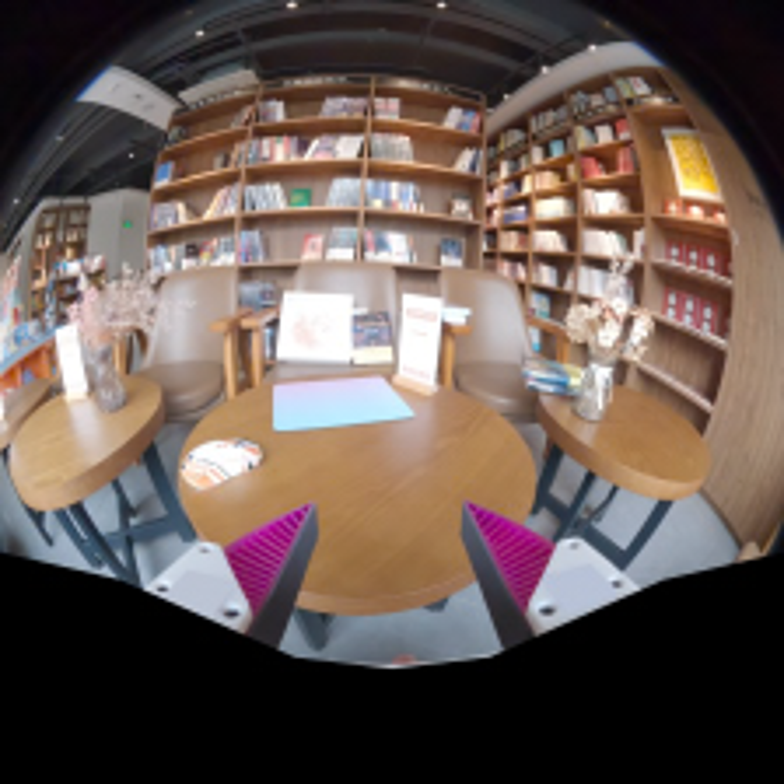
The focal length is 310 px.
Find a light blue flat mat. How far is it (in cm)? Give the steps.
Location: (341, 404)
Endpoints: (274, 404), (407, 404)
Apparent span = 407 - 274 = 133 px
Real span ≈ 27.0 cm
Distance from the camera = focal length × real span / apparent span = 310 × 27.0 / 133 = 62.9 cm
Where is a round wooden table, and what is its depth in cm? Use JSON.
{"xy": [404, 474], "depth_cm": 42.5}
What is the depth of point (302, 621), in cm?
45.6
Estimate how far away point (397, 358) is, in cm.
116.6
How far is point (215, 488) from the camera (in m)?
0.35
